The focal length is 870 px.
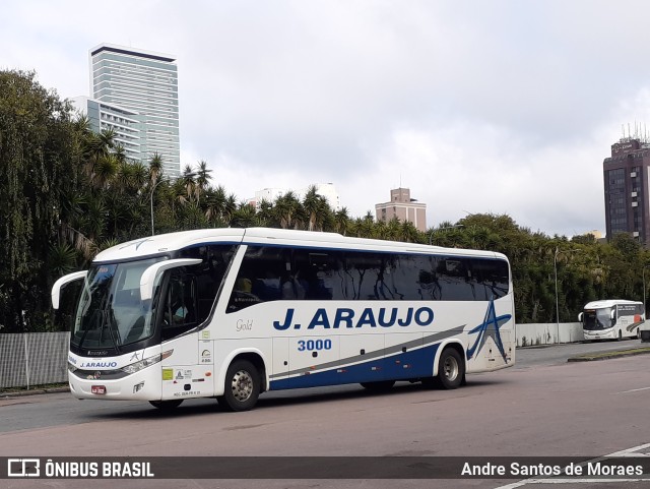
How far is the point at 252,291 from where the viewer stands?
1733cm

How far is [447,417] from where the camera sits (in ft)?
48.7

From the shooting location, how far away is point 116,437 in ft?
42.9

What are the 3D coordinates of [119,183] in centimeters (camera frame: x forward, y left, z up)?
(3956, 933, 276)

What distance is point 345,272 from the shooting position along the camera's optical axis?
1928 centimetres

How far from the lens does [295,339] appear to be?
18.0 m

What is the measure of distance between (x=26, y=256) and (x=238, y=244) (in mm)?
18160

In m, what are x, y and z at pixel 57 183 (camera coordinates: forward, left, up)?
(33.69, 10.34, 2.35)

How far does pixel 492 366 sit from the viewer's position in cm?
2317

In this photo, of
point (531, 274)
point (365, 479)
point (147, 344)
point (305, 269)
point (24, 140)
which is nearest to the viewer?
point (365, 479)

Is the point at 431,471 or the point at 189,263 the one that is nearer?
the point at 431,471

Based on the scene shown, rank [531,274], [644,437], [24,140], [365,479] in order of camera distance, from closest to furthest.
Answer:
[365,479] → [644,437] → [24,140] → [531,274]

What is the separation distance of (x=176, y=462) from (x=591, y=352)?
35.4 m

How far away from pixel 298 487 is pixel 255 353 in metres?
8.58

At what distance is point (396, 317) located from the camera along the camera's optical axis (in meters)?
20.4

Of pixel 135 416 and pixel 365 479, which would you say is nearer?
pixel 365 479

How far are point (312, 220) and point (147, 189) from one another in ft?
57.4

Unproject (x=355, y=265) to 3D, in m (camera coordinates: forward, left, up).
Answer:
(19.50, -0.69, -0.48)

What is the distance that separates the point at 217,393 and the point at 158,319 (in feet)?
6.16

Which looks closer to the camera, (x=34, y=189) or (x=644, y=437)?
(x=644, y=437)

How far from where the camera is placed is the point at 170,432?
13.6 m

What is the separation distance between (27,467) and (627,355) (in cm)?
3105

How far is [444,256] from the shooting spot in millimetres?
22000
